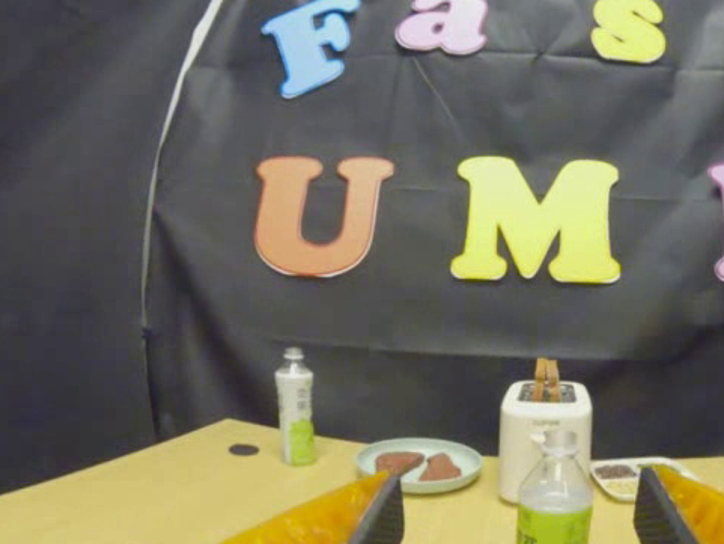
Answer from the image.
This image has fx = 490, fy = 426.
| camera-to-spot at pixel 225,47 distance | 1.14 m |
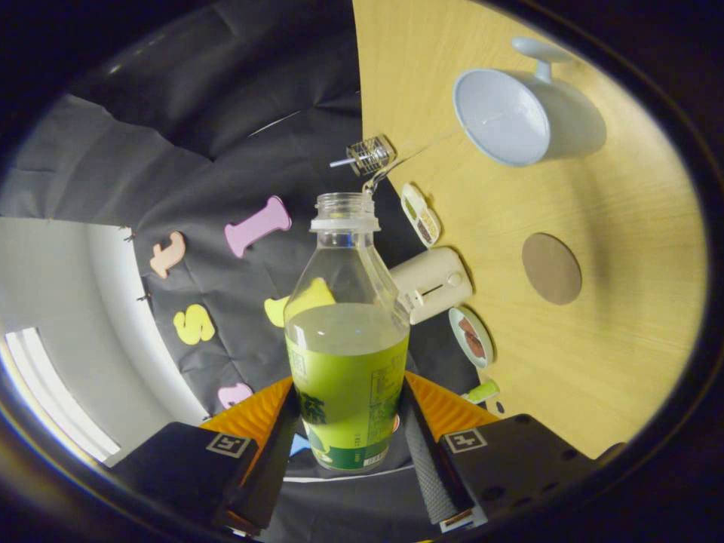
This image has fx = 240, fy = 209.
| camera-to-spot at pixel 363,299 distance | 0.10 m |
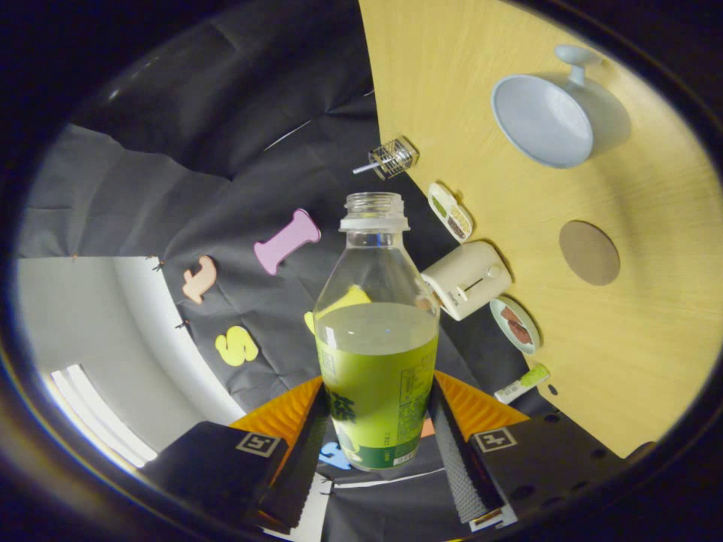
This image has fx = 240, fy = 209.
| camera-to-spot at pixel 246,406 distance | 0.96 m |
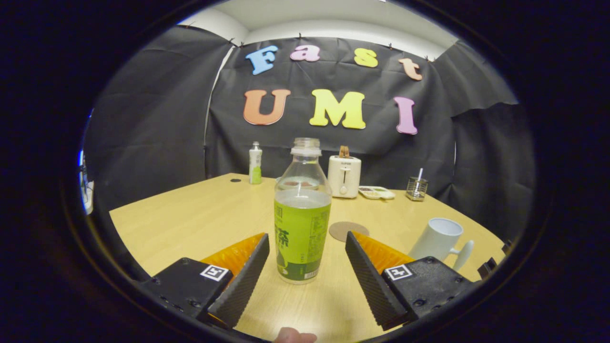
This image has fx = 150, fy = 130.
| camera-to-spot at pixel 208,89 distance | 0.71 m |
